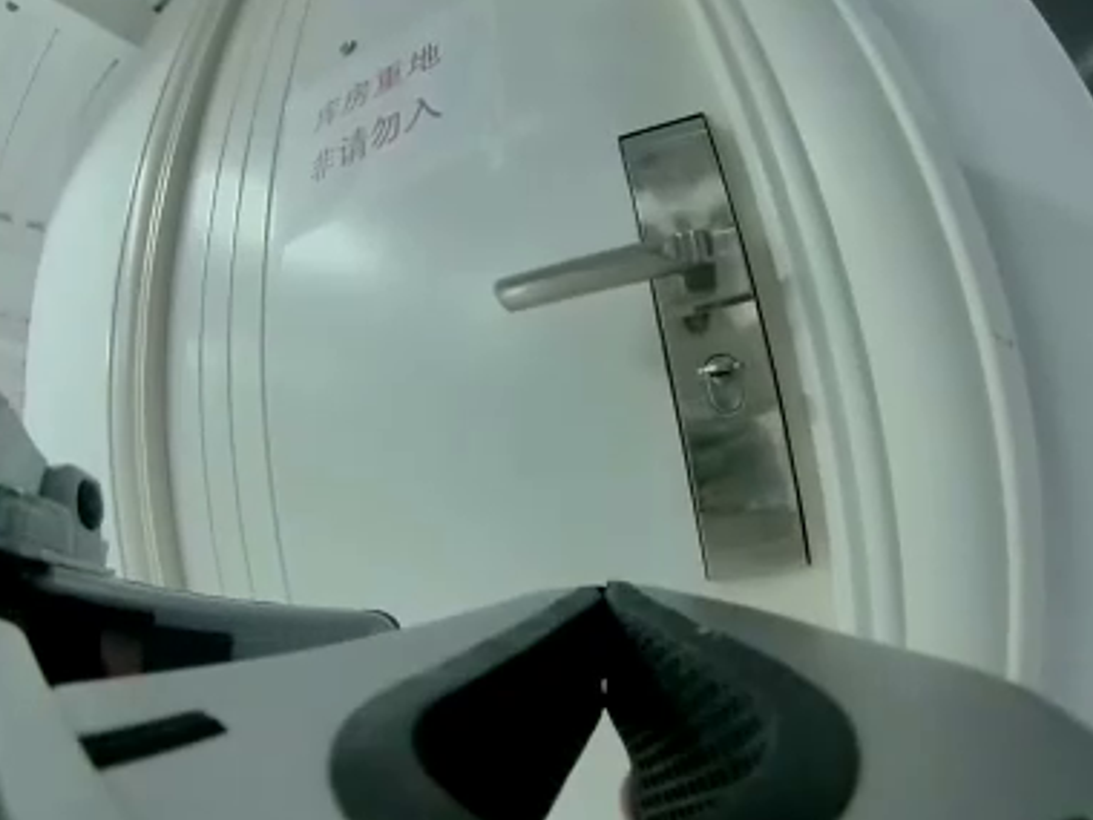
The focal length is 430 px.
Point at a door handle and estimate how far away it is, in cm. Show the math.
Location: (686, 254)
Edges: (500, 279), (715, 258)
Span in pixels = sqrt((715 - 500)^2 + (279 - 258)^2) = 216 px
True span ≈ 12.6 cm
Depth = focal length * true span / span in pixels = 430 * 12.6 / 216 = 25.1 cm
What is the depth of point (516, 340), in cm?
32.0
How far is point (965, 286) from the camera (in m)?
0.195
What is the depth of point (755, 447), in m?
0.261
